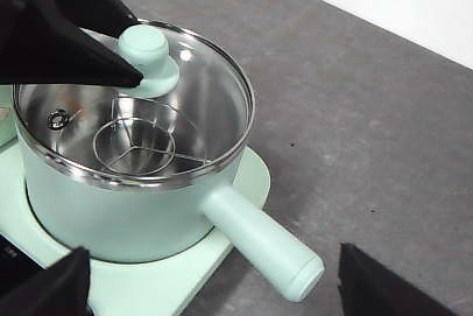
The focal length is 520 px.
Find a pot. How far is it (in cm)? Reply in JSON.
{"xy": [131, 184], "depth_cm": 29.5}
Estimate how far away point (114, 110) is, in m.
0.381
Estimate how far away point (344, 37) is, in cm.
69.4
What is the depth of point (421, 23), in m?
0.700
